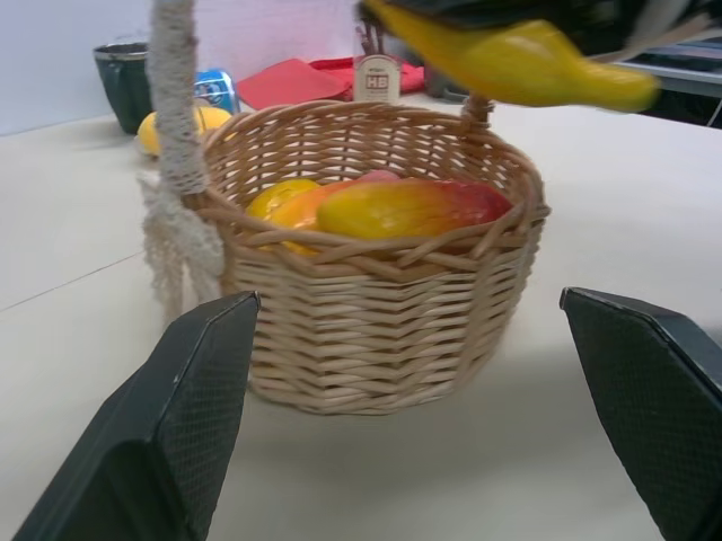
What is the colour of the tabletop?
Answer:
White
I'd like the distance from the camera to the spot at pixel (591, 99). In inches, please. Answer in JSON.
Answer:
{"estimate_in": 5.1}
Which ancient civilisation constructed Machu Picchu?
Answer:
The Inca civilisation
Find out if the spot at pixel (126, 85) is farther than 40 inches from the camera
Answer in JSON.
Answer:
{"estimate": false}
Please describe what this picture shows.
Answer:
A wicker basket containing colourful fruit-like items stands on a pale tabletop between two dark gripper fingers, with a yellow object held above it and various items in the background.
